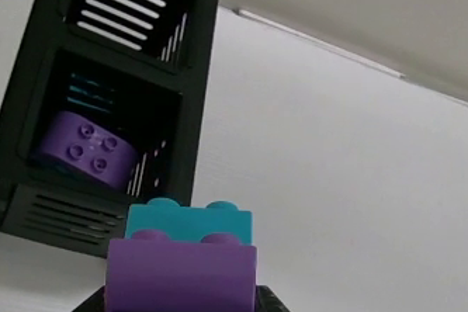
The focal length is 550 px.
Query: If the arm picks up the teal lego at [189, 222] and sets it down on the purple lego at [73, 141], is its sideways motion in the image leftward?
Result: yes
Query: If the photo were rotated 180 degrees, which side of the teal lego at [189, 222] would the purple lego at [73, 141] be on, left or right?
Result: right
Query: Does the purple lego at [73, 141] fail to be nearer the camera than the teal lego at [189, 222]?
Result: yes
